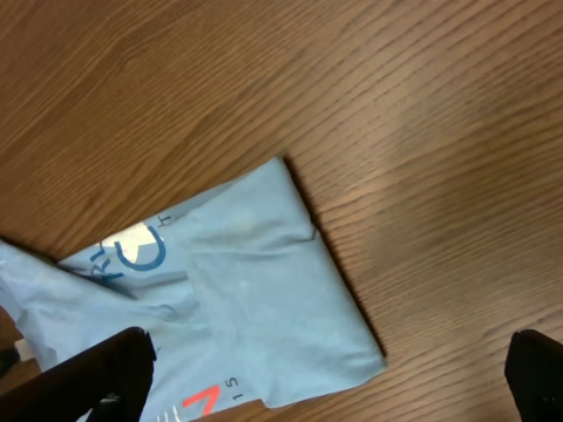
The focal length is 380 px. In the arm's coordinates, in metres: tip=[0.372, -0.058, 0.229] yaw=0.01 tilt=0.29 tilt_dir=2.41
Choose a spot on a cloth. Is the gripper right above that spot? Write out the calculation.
Cloth: pixel (217, 276)
Going straight down, the gripper lands at: (392, 188)
Gap right in the image ≈ -0.154 m
Gap up in the image ≈ -0.085 m
Image right, in the arm's axes = (cos(yaw), sin(yaw)) = (cos(0.01), sin(0.01)) = (1.000, 0.010)
Image up, in the arm's axes = (-sin(yaw), cos(yaw)) = (-0.010, 1.000)
Move = gap right × image right + gap up × image up = -0.154 × (1.000, 0.010) + (-0.085) × (-0.010, 1.000) = (-0.153, -0.087) m
Target = tip + move = (0.372, -0.058) + (-0.153, -0.087) = (0.219, -0.145) m
Length of the move = √((-0.153)² + (-0.087)²) = 0.176 m
Lined up (within 0.02 m)? 0.176 ≥ 0.02, so no
